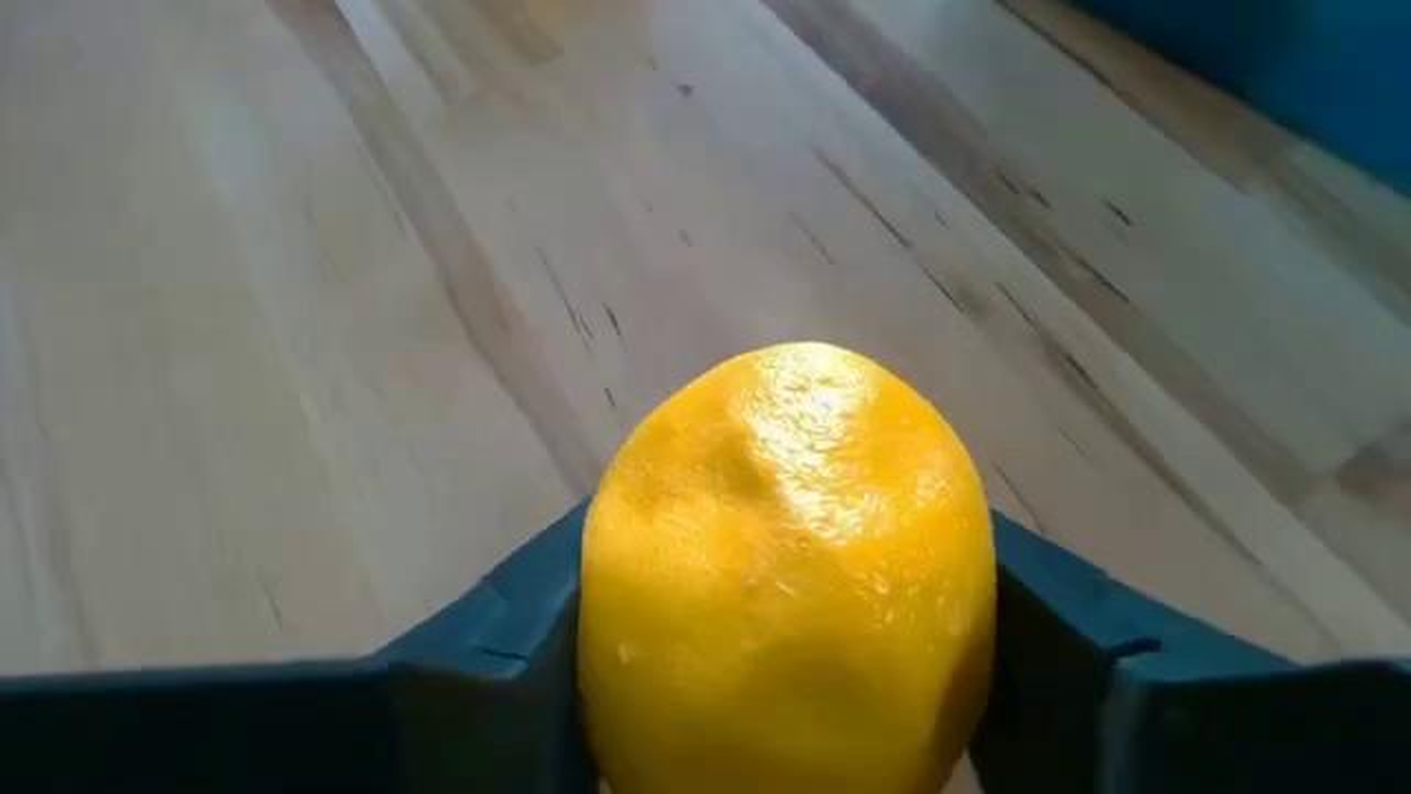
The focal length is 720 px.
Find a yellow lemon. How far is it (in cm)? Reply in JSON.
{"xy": [785, 618], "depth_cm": 6.7}
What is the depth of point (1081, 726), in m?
0.065
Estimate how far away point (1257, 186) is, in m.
0.138
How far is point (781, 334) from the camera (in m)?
0.131
